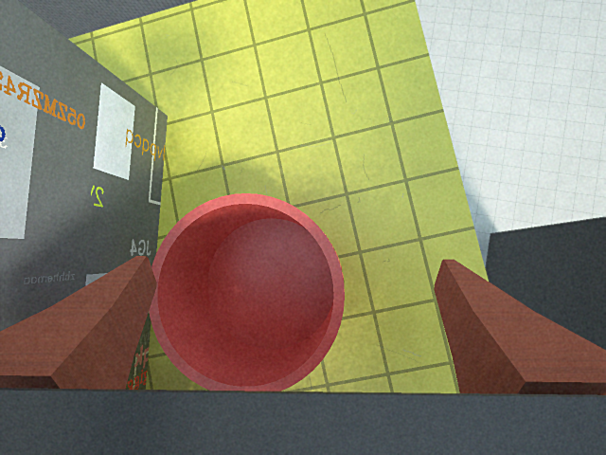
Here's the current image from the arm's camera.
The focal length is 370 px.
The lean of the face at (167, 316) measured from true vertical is 0°.
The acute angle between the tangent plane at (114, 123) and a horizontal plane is 90°.
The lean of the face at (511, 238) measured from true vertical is 0°.
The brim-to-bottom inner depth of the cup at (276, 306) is 4.8 centimetres.
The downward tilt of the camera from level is 82°.
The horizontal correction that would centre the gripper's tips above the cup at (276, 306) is 2.3 centimetres.
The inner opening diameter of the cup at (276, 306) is 6.6 centimetres.
